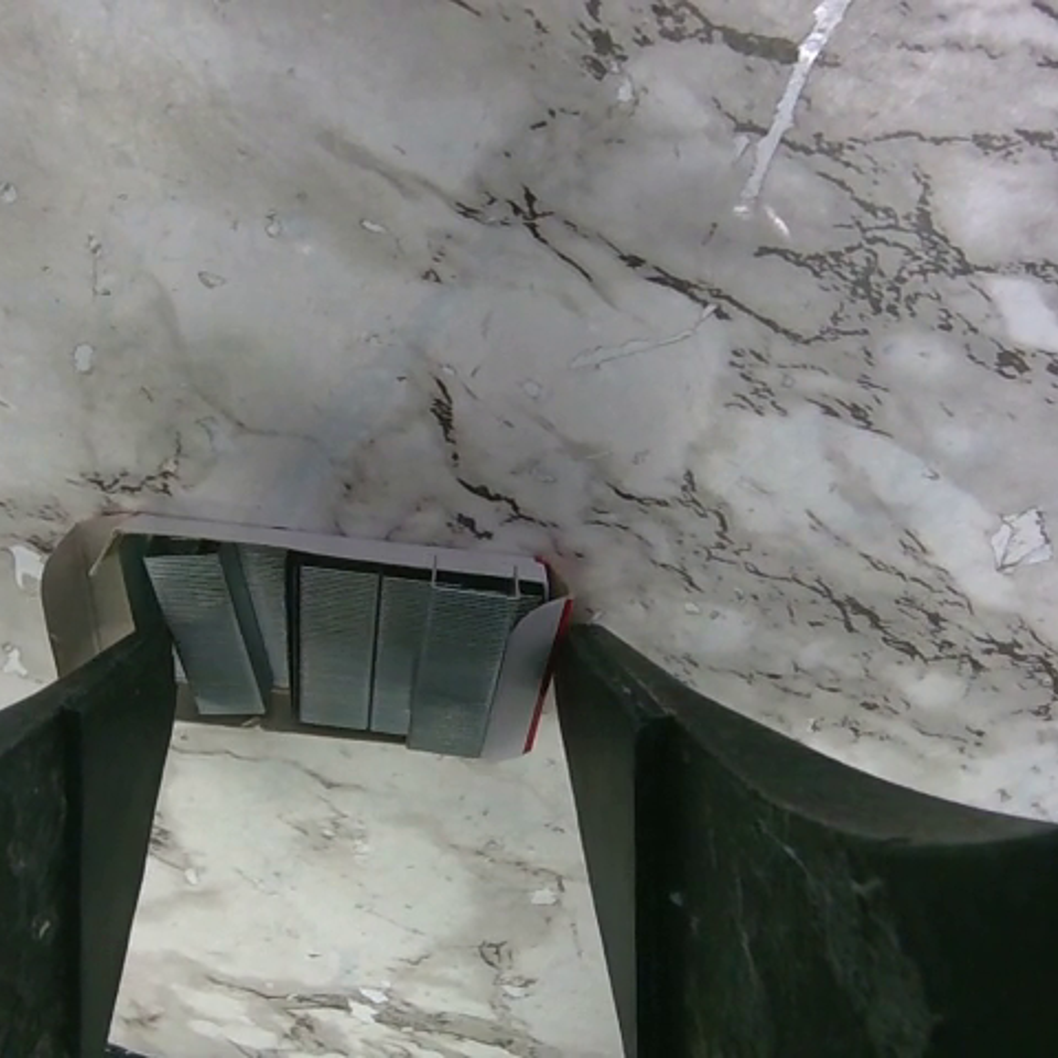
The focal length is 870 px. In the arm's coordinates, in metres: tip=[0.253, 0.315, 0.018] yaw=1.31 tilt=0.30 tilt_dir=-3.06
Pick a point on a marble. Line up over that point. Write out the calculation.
Marble: pixel (702, 303)
Where the gripper would land: (365, 639)
Offset right in the image ≈ 0.046 m
Offset up in the image ≈ 0.061 m
Image right, in the arm's axes = (cos(yaw), sin(yaw)) = (cos(1.31), sin(1.31)) = (0.258, 0.966)
Image up, in the arm's axes = (-sin(yaw), cos(yaw)) = (-0.966, 0.258)
Move = offset right × image right + offset up × image up = 0.046 × (0.258, 0.966) + 0.061 × (-0.966, 0.258) = (-0.047, 0.060) m
Target = tip + move = (0.253, 0.315) + (-0.047, 0.060) = (0.206, 0.375) m
Length of the move = √((-0.047)² + 0.060²) = 0.076 m
Lined up before moving (within 0.02 m)? 0.076 ≥ 0.02, so no
